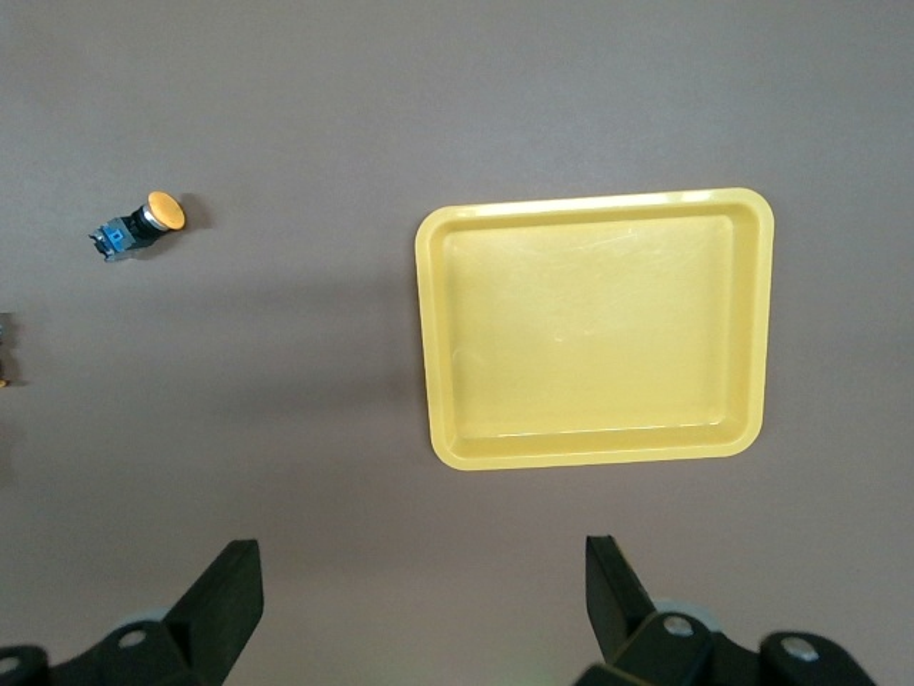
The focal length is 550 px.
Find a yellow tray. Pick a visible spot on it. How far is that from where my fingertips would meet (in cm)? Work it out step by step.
Where the fingertips would meet: at (423, 546), depth ≈ 16.4 cm
Yellow tray: at (594, 327), depth ≈ 55.8 cm
Ahead = object depth − fingertip depth = 55.8 − 16.4 = 39.4 cm
Right of the fingertips ≈ 14.6 cm
Down from the fingertips ≈ -7.7 cm
Distance = √(ahead² + right² + down²) = √(39.4² + 14.6² + (-7.7)²) = 42.7 cm
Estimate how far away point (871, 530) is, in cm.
60.1
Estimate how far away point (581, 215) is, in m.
0.522
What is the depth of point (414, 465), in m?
0.596
